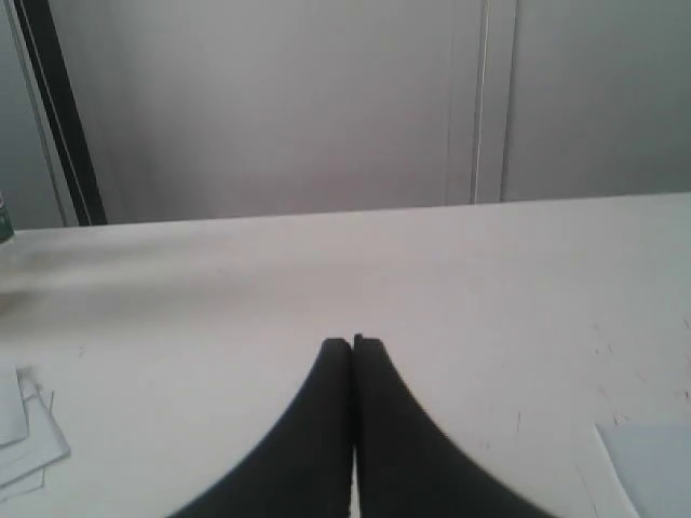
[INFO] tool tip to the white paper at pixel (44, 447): 35 cm
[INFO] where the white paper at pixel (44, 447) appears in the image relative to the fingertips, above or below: below
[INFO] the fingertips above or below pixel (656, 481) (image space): above
